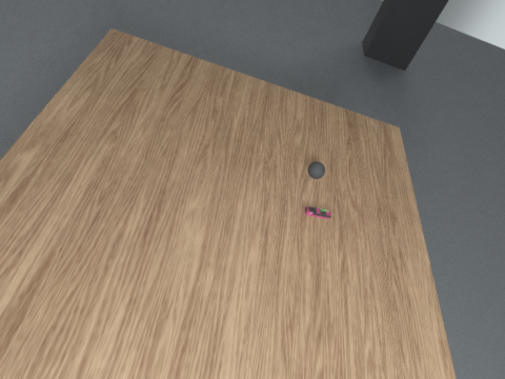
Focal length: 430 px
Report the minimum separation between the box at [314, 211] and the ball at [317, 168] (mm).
97
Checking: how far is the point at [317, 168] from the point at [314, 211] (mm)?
120
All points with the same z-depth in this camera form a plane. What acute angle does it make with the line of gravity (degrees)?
43
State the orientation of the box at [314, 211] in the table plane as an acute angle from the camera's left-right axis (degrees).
1
